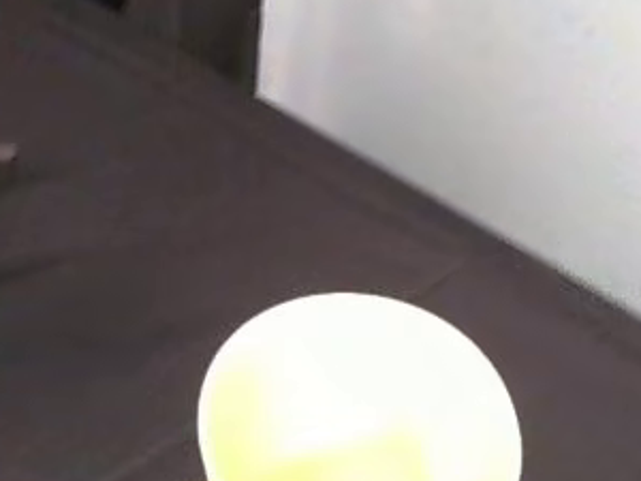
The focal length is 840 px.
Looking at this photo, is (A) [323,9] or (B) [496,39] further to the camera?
(A) [323,9]

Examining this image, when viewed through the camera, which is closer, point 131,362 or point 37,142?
point 131,362

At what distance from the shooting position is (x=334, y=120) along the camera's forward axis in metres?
1.015

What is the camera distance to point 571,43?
2.454 feet

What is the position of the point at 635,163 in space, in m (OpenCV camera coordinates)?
(0.273, -0.067, 0.739)

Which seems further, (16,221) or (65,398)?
(16,221)

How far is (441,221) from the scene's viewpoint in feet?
1.782

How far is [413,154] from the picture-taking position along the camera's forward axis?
0.936m

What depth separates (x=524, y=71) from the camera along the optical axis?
2.602 feet

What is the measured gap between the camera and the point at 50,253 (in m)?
0.478

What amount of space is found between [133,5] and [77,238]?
501 mm

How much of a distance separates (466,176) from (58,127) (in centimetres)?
45.0

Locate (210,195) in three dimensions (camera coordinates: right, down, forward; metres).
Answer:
(-0.072, -0.029, 0.545)

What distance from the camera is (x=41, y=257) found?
47.4cm

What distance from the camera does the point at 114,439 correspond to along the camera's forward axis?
0.373 meters

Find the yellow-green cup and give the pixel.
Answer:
(360, 479)

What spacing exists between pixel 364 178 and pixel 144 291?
7.46 inches

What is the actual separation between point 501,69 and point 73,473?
597mm
